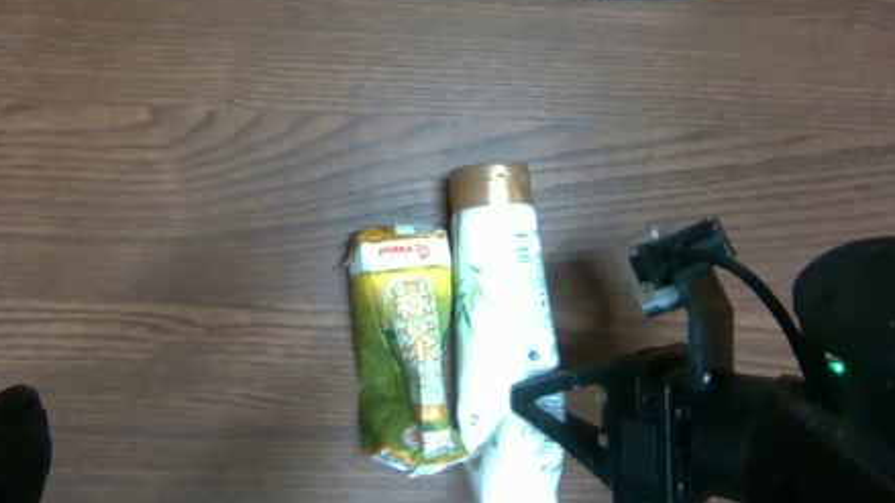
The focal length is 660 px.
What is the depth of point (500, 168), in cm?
39.0
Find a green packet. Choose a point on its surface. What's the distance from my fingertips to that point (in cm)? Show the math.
Where the fingertips would meet: at (378, 425), depth ~ 9.5 cm
Green packet: at (402, 277), depth ~ 37.0 cm
Forward = object depth - fingertip depth = 37.0 - 9.5 = 27.5 cm
Right of the fingertips ~ 1.1 cm
Down from the fingertips ~ 1.4 cm
Straight-line distance = sqrt(forward**2 + right**2 + down**2) = sqrt(27.5**2 + 1.1**2 + 1.4**2) = 27.6 cm
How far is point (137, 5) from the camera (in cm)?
42.5
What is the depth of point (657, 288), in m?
0.31
